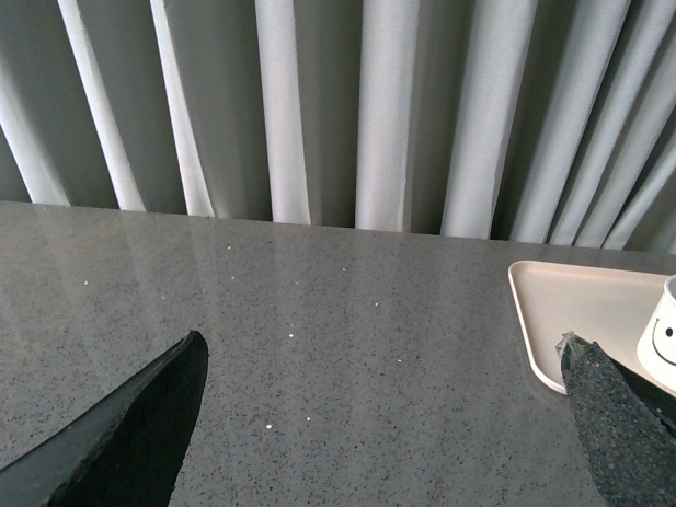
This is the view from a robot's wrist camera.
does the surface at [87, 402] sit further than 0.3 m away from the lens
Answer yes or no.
Yes.
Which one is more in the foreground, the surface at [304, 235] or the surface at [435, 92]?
surface at [435, 92]
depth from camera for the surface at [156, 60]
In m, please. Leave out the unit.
0.60
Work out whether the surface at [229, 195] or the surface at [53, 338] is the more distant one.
surface at [229, 195]
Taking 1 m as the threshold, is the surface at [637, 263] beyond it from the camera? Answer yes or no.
No.
